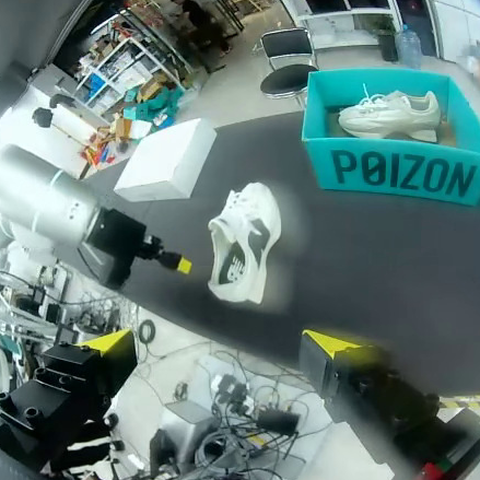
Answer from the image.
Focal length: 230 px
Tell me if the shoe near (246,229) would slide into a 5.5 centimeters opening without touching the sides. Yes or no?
No.
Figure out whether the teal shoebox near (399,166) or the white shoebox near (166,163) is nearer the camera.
teal shoebox
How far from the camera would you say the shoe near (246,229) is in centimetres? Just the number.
46.5
